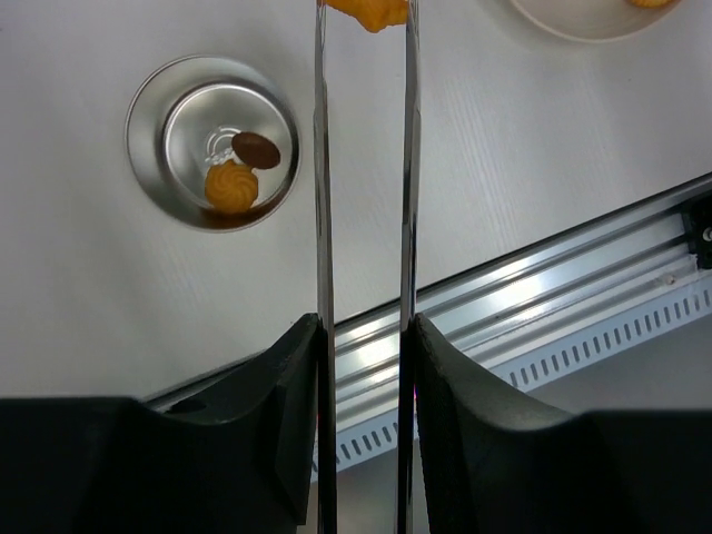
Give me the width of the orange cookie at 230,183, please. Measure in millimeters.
39 mm
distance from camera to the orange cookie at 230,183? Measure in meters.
0.333 m
